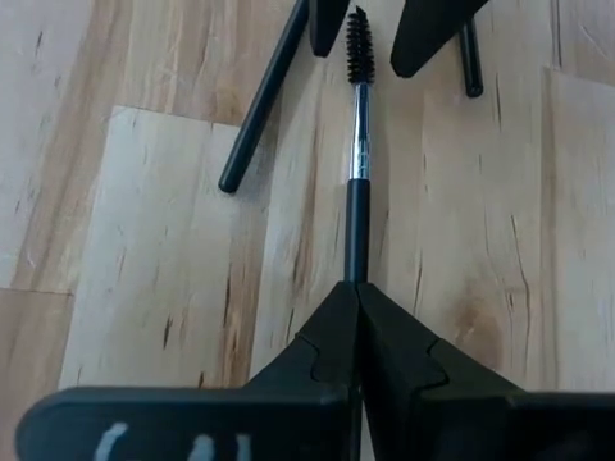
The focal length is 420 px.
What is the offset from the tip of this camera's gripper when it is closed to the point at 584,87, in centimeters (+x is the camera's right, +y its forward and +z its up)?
(6.5, 0.6, 6.1)

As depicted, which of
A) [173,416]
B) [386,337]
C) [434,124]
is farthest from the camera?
[434,124]

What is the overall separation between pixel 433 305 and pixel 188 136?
2.59 inches

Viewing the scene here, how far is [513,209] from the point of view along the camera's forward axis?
0.103 meters

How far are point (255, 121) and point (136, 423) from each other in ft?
0.219

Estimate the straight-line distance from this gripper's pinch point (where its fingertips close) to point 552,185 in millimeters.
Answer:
62

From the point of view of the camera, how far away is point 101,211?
3.58 inches

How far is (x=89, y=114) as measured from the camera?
0.303 ft

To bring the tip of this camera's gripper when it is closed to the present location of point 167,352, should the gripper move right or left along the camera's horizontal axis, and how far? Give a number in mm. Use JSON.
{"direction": "left", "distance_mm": 45}

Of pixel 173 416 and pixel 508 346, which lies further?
pixel 508 346

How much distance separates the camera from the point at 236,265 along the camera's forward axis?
94mm

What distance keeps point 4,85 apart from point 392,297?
0.096 metres

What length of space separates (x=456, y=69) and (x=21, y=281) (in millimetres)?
110

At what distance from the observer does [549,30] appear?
0.373 ft

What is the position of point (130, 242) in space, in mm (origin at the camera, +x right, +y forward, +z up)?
(-38, 91, -3)

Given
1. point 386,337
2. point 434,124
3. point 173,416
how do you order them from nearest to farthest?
point 173,416 < point 386,337 < point 434,124

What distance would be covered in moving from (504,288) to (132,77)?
104 mm

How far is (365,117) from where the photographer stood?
9.6cm

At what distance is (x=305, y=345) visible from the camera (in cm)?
7.1

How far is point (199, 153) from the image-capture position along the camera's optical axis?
0.089 meters

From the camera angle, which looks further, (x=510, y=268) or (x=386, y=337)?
(x=510, y=268)

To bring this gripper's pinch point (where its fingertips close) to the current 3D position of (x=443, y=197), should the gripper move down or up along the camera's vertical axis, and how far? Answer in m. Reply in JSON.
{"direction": "up", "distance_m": 0.028}

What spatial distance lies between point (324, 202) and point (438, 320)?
0.038 meters

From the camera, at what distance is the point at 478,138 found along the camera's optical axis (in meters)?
0.101

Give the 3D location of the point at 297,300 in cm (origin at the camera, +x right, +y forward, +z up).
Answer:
(-0.2, 9.3, -1.6)

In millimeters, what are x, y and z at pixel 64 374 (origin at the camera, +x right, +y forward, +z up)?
(-50, 86, -30)
